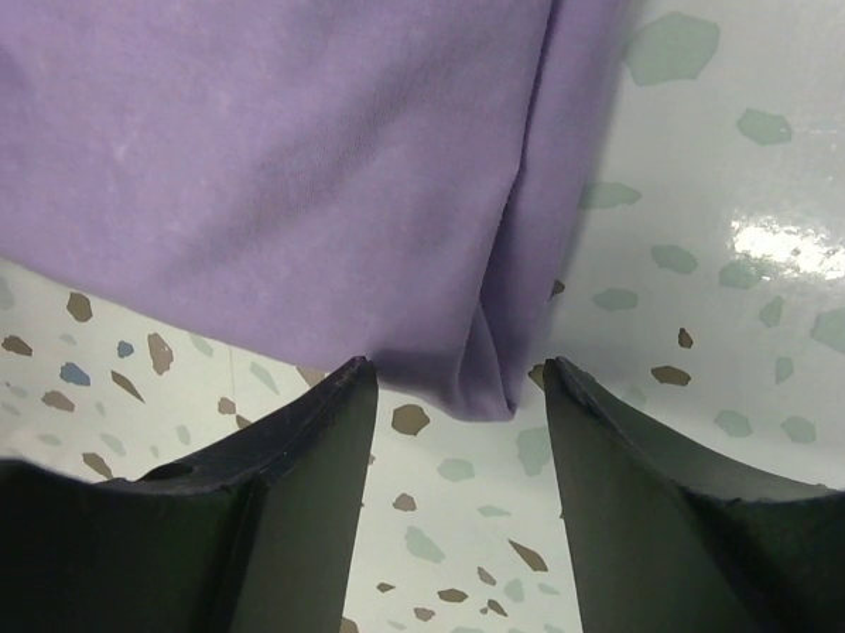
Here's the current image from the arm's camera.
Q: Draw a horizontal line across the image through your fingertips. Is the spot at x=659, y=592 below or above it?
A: Below
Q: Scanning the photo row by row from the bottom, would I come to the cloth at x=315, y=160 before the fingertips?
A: No
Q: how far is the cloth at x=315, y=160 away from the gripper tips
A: About 6.4 cm
